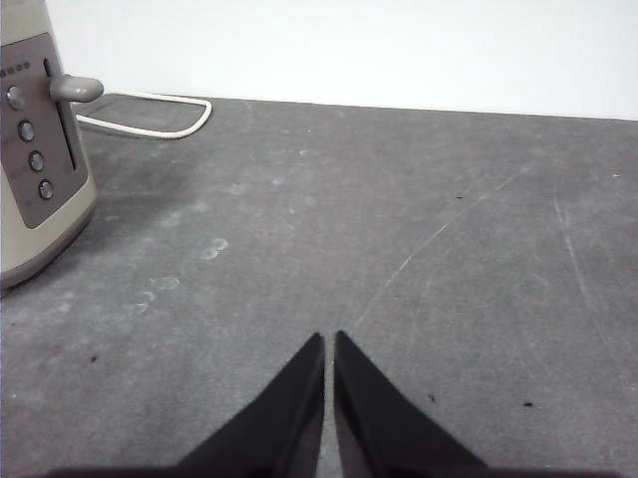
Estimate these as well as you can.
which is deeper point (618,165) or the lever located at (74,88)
Farther: point (618,165)

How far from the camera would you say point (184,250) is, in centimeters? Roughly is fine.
36 centimeters, roughly.

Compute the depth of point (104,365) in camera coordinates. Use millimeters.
It's 262 millimeters away.

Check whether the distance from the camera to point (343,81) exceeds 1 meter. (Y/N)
N

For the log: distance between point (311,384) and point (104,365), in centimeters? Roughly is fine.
About 22 centimeters, straight-line.

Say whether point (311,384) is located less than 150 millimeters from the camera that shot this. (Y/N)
Y

